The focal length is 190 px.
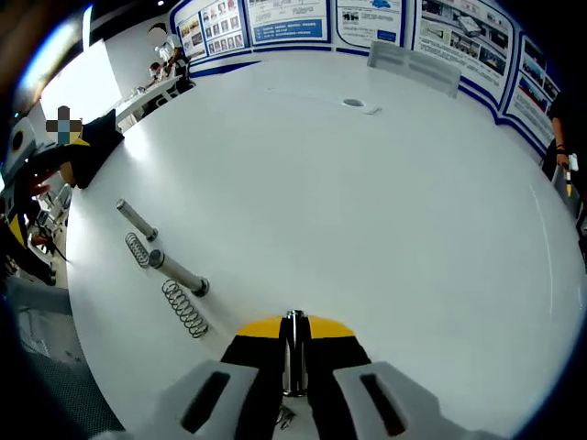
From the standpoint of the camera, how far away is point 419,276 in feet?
0.421

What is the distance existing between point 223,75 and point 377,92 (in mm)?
653

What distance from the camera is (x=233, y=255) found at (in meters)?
0.150

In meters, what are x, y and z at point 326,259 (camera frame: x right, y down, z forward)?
(0.023, 0.025, 0.143)

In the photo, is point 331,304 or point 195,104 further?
point 195,104

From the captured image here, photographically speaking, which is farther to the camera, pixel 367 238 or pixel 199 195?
pixel 199 195

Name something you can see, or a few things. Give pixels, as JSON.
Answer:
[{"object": "metal pin", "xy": [292, 352]}]

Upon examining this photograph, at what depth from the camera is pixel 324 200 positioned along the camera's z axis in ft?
0.573

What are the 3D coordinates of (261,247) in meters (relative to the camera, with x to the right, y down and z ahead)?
(-0.028, 0.017, 0.152)

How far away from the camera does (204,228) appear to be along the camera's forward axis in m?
0.166

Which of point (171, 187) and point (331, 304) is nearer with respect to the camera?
point (331, 304)

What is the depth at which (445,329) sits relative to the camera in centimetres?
10.1

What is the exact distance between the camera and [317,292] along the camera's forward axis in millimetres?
130

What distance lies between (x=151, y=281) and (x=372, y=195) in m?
0.227

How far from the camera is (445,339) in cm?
9.7

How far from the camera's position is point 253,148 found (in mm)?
229

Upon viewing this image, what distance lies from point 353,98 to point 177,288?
0.425 metres

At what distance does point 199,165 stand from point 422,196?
27.0cm
